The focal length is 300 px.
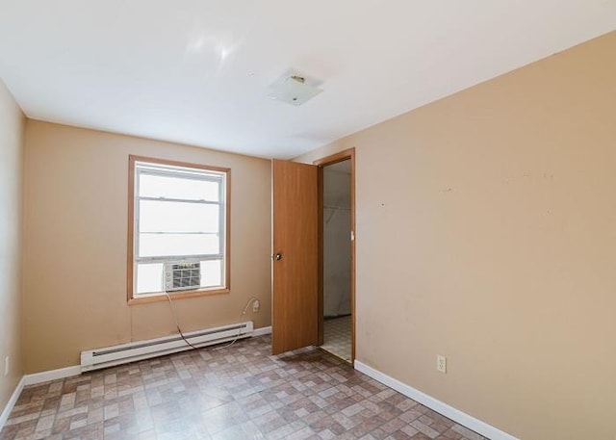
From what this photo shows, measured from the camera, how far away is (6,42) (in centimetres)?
158

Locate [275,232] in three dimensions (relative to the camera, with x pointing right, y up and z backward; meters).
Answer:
(-0.35, -0.13, -3.19)

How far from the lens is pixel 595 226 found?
150cm

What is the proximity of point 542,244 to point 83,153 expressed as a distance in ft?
12.3

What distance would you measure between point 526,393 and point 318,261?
2178 mm

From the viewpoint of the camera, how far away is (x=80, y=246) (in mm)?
2811

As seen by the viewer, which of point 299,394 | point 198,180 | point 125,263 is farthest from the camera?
point 198,180

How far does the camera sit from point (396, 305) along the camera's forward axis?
8.21 ft

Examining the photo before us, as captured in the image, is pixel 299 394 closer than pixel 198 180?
Yes

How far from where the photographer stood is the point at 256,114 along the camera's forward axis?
2.52m

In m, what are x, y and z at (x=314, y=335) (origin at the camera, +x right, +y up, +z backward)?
(0.07, -1.34, -3.43)

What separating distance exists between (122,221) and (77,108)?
1.11m

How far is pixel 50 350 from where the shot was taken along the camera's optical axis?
2.65m

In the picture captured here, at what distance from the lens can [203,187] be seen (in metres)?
3.62

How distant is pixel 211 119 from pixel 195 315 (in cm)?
216

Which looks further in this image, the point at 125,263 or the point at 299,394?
the point at 125,263

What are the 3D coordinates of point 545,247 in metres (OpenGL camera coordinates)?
(1.34, -0.16, -1.67)

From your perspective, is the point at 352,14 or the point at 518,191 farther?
the point at 518,191

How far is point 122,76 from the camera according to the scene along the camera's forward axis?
1.92m

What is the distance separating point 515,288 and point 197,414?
2.29 meters

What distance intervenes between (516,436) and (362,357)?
1.27m

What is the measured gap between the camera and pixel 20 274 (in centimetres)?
248

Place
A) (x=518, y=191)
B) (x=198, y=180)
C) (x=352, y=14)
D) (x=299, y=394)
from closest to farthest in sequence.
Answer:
1. (x=352, y=14)
2. (x=518, y=191)
3. (x=299, y=394)
4. (x=198, y=180)
